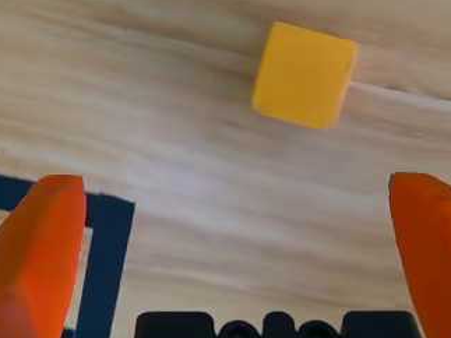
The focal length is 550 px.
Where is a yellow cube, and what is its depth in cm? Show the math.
Position in the image: (307, 66)
Edges: (292, 122), (316, 32)
Size in pixels = √((316 - 292)² + (122 - 32)²) = 93 px
True size ≈ 4.0 cm
Depth = focal length × true size / size in pixels = 550 × 4.0 / 93 = 23.7 cm
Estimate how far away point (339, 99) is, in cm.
23.7
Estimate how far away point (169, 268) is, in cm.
30.0
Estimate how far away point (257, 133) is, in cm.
28.2
